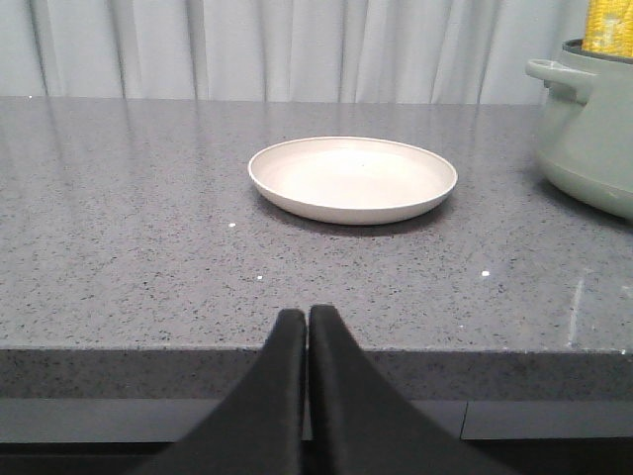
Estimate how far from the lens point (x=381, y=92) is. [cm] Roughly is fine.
approx. 85 centimetres
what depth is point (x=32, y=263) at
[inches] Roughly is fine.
approx. 14 inches
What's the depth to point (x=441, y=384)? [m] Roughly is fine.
approx. 0.29 metres
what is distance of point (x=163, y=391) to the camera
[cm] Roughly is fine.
approx. 29 centimetres
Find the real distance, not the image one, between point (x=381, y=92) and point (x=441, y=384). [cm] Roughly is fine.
approx. 65 centimetres
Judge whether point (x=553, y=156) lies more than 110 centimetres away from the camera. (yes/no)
no
